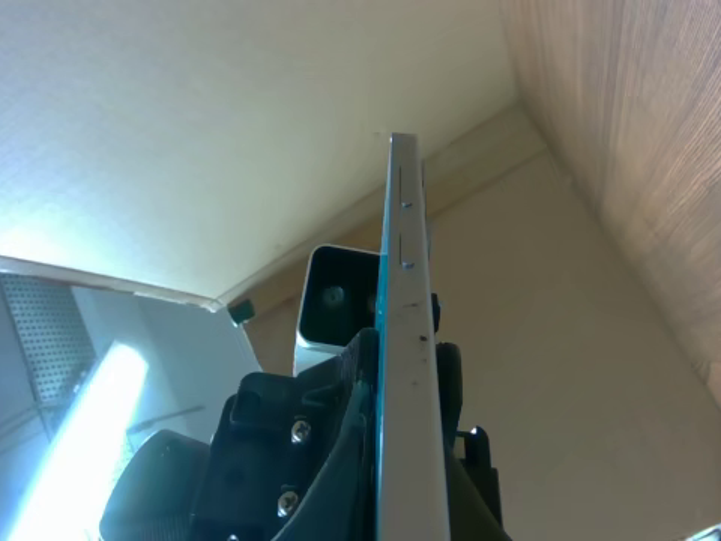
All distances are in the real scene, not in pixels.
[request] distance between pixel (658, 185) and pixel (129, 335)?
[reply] ~2.510 m
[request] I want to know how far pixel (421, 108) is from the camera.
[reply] ~0.809 m
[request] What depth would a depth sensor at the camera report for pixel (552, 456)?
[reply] ~0.778 m
